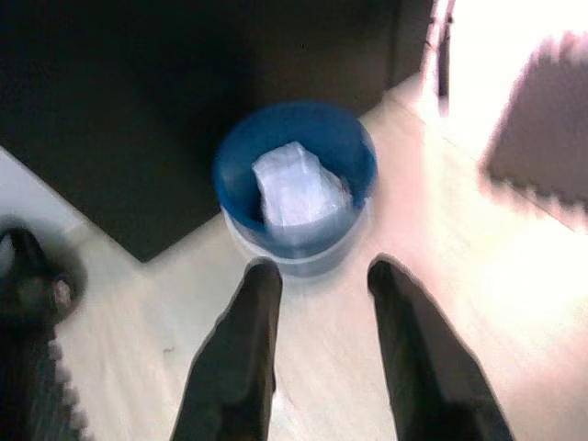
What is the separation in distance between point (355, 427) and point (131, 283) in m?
0.56

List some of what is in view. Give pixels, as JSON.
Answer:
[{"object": "bin", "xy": [241, 175]}]

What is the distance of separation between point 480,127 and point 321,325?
680 millimetres

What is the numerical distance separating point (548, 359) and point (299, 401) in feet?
1.49

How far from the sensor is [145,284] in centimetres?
83.5

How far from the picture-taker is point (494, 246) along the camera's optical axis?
2.609 feet

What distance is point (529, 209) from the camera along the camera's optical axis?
2.761 feet

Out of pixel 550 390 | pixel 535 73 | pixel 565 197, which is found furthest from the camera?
pixel 535 73

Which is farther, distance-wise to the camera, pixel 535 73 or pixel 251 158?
pixel 535 73

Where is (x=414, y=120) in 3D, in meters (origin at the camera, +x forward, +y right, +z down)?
(1.019, 0.324, -0.271)

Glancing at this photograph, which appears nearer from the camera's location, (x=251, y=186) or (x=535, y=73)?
(x=251, y=186)

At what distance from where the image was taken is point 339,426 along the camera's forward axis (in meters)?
0.64

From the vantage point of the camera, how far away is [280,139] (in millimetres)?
741

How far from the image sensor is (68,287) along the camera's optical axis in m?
0.78

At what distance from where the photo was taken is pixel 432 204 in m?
0.87

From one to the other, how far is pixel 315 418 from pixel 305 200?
1.297 feet

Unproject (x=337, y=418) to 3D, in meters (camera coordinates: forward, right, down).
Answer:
(0.645, 0.072, 0.344)

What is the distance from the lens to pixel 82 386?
73.8cm
